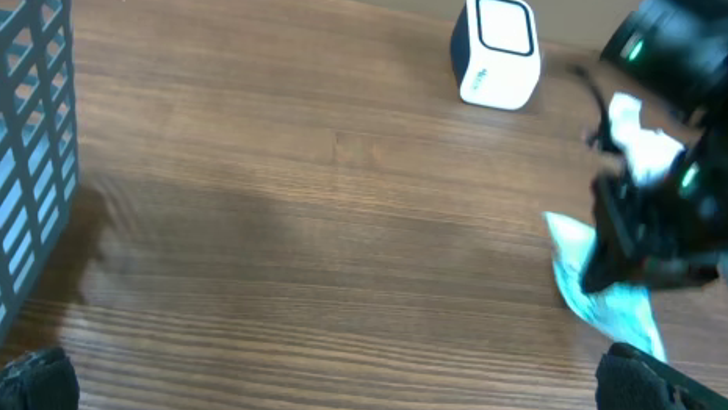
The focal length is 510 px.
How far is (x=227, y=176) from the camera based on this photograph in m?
0.45

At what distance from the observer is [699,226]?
0.974ft

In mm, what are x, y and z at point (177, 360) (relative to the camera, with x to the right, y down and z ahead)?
(-124, 104, 334)

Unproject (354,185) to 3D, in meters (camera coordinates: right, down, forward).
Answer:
(-0.010, -0.019, 0.478)

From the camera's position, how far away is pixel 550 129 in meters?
0.62

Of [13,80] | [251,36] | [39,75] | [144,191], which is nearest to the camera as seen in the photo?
[13,80]

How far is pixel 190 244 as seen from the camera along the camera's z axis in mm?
391

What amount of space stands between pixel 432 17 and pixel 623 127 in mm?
420

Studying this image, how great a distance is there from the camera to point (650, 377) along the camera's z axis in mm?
83

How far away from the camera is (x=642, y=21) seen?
280 millimetres

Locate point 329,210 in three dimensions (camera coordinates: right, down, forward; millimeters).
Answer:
(-31, 5, 452)

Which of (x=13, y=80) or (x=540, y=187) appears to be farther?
(x=540, y=187)

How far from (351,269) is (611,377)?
33.1 centimetres

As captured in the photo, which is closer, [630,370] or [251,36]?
[630,370]

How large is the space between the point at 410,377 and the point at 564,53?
579mm

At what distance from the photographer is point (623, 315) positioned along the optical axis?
1.376 ft

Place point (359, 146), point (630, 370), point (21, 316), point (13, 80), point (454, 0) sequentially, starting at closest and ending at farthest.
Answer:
point (630, 370) < point (13, 80) < point (21, 316) < point (359, 146) < point (454, 0)

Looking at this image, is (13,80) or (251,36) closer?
(13,80)

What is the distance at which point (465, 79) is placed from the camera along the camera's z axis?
1.936 ft

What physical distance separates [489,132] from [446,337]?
0.27 meters

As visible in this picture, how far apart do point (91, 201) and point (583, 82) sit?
0.64m

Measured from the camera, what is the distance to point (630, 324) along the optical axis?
42.0 centimetres

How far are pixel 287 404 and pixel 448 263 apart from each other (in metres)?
0.19
